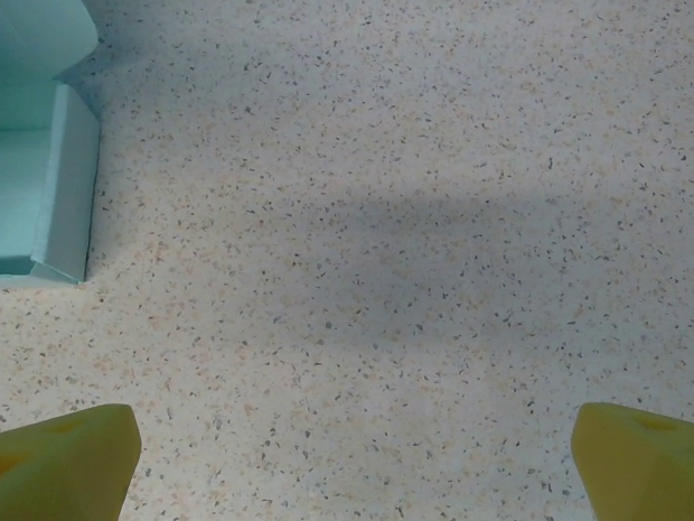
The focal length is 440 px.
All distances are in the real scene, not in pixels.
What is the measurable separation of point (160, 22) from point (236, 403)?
0.251 m

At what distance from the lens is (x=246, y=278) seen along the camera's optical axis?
0.248 m

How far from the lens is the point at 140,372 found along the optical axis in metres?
0.233

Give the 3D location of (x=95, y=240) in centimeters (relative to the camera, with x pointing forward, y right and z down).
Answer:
(25.2, -14.5, -1.2)

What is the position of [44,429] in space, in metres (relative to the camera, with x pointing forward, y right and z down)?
(0.079, -0.055, 0.031)

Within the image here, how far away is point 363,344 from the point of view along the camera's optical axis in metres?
0.239

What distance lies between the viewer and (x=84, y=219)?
24.6 centimetres

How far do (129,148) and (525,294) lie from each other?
252mm

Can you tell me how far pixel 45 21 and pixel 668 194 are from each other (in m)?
0.364

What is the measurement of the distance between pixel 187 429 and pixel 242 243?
0.340ft

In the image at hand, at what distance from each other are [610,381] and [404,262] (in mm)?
130

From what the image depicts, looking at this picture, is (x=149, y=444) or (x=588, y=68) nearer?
(x=149, y=444)

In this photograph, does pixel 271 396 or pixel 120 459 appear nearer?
pixel 120 459

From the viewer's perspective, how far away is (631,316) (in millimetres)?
246

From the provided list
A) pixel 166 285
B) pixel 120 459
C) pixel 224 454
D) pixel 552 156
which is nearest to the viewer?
pixel 120 459

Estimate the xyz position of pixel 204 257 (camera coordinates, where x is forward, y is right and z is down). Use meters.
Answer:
(0.251, -0.082, -0.002)

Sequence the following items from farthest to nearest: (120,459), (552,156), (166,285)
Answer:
(552,156) > (166,285) > (120,459)

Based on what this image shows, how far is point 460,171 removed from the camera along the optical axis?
0.878ft

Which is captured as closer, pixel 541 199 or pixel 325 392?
pixel 325 392

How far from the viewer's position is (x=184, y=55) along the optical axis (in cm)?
28.5

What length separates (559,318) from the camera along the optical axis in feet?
0.805

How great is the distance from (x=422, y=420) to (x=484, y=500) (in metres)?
0.049

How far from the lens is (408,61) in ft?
0.943
